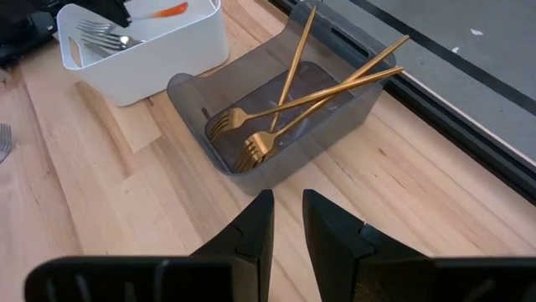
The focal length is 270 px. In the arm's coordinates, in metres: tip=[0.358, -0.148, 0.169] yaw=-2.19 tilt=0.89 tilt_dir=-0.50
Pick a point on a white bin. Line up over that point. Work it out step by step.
White bin: pixel (159, 58)
Spot straight below the gripper: (303, 262)
Offset right in the picture ~ -0.157 m
Offset up in the picture ~ 0.225 m
Picture right, in the arm's axes = (cos(yaw), sin(yaw)) = (cos(-2.19), sin(-2.19)) = (-0.580, -0.814)
Picture up, in the arm's axes = (-sin(yaw), cos(yaw)) = (0.814, -0.580)
Move = offset right * picture right + offset up * picture up = -0.157 * (-0.580, -0.814) + 0.225 * (0.814, -0.580) = (0.274, -0.003) m
New position = tip + move = (0.358, -0.148) + (0.274, -0.003) = (0.632, -0.151) m
Distance to move = sqrt(0.274**2 + (-0.003)**2) = 0.274 m
Lined up to begin with (within 0.02 m)? 0.274 >= 0.02, so no
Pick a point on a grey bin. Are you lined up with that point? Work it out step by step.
Grey bin: pixel (336, 117)
Spot straight below the gripper: (303, 262)
Offset right in the picture ~ 0.039 m
Offset up in the picture ~ 0.112 m
Picture right, in the arm's axes = (cos(yaw), sin(yaw)) = (cos(-2.19), sin(-2.19)) = (-0.580, -0.814)
Picture up, in the arm's axes = (-sin(yaw), cos(yaw)) = (0.814, -0.580)
Move = offset right * picture right + offset up * picture up = 0.039 * (-0.580, -0.814) + 0.112 * (0.814, -0.580) = (0.069, -0.097) m
New position = tip + move = (0.358, -0.148) + (0.069, -0.097) = (0.427, -0.245) m
Distance to move = sqrt(0.069**2 + (-0.097)**2) = 0.119 m
Lined up (within 0.02 m)? 0.119 >= 0.02, so no
